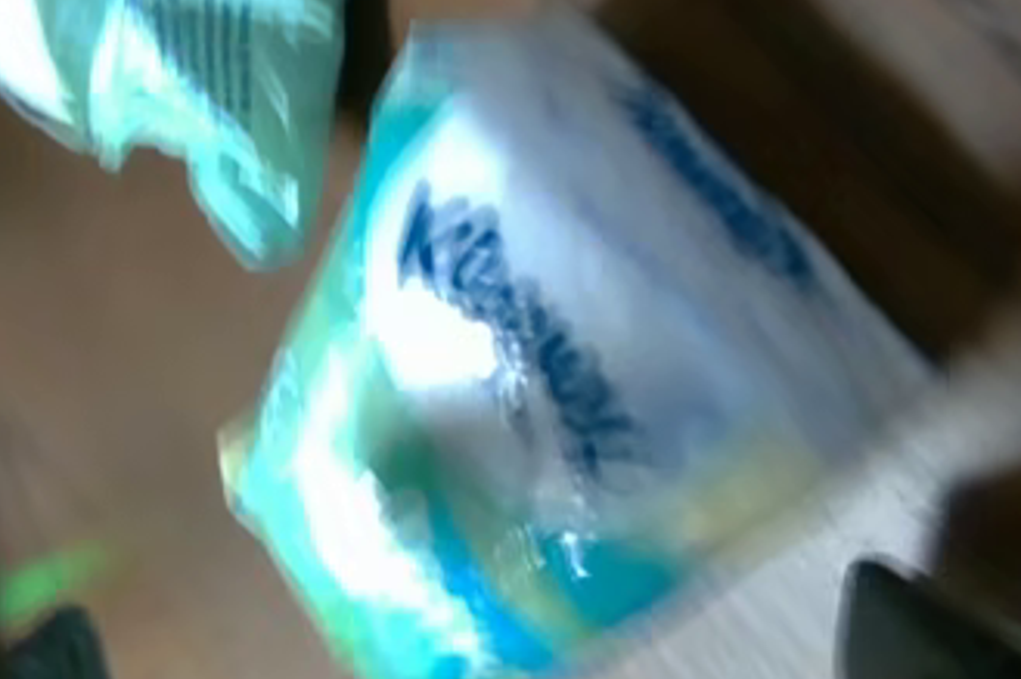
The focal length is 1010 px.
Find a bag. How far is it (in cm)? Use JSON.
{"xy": [588, 367], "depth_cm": 8.4}
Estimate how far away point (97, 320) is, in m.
0.236
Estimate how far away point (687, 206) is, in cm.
8.8
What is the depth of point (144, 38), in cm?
12.4
